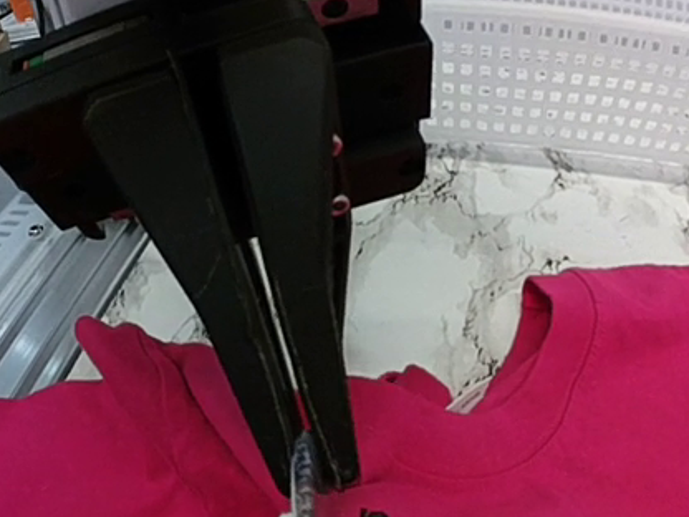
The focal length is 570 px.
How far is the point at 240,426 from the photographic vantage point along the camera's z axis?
7.53 inches

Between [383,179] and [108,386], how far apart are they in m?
0.156

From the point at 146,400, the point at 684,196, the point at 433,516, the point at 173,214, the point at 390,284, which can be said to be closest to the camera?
the point at 173,214

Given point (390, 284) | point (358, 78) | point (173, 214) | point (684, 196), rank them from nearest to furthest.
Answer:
1. point (173, 214)
2. point (358, 78)
3. point (390, 284)
4. point (684, 196)

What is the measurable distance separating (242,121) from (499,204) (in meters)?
0.245

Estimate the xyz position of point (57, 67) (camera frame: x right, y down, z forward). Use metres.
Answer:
(-0.058, -0.039, 0.101)

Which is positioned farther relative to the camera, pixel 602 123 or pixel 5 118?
pixel 602 123

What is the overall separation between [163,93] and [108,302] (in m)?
0.207

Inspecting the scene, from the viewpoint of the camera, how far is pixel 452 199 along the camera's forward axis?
0.321 meters

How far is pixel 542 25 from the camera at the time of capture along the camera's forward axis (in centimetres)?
26.3

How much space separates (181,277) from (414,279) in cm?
19.7

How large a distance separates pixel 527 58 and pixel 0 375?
31.8 cm

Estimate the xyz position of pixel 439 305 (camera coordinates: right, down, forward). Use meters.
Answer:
(0.044, 0.022, 0.262)

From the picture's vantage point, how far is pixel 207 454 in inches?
7.54

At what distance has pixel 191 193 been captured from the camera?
0.298 ft

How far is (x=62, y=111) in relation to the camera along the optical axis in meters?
0.099

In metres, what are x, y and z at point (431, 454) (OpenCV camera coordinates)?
(0.032, 0.071, 0.198)

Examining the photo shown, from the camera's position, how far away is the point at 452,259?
0.935 feet

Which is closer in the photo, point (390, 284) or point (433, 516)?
point (433, 516)

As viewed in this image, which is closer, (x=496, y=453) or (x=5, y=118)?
(x=5, y=118)

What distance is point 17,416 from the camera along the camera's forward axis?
0.711 feet

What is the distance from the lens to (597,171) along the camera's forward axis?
0.336 meters

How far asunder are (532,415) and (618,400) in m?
0.039
